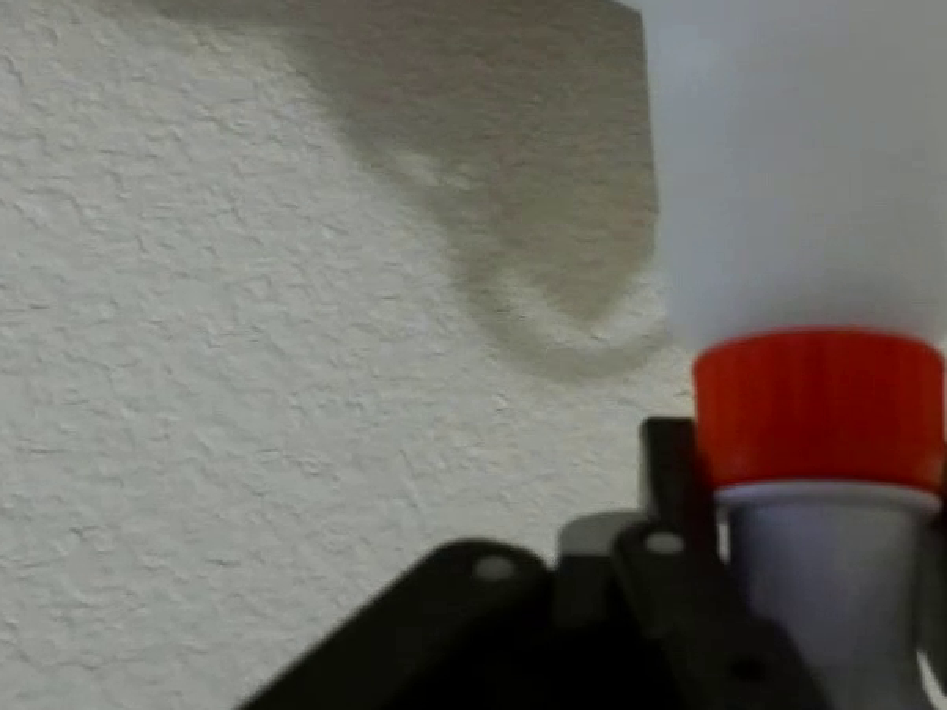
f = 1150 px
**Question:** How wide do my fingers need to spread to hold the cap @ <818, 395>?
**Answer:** 0.020 m

